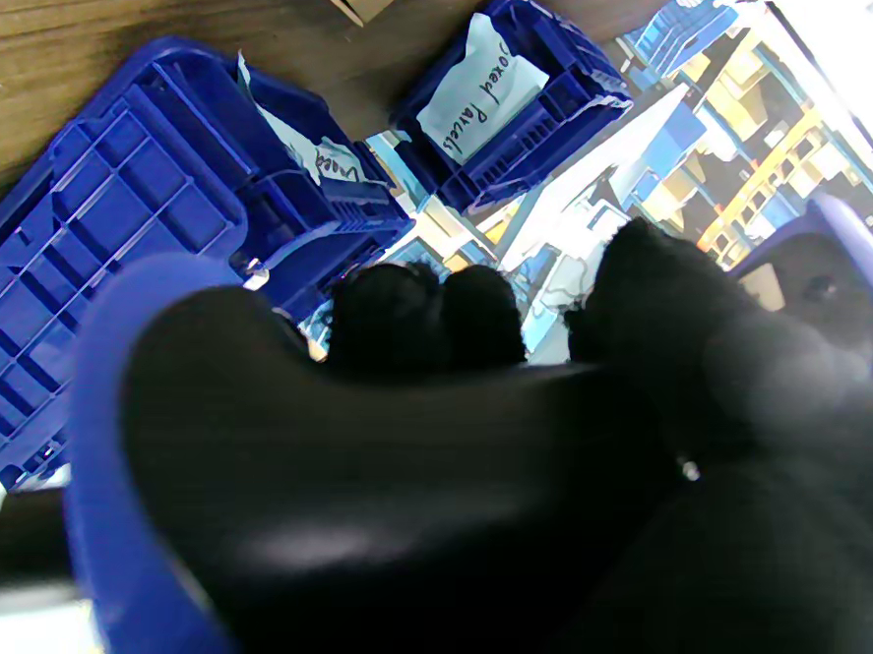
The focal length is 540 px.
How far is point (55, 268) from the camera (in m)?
0.28
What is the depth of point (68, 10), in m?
0.25
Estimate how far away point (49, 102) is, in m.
0.29
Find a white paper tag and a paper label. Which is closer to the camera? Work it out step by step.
White paper tag: at (488, 87), depth ≈ 54.2 cm
Paper label: at (326, 158), depth ≈ 40.1 cm
Comparison: 40.1 < 54.2
Answer: paper label
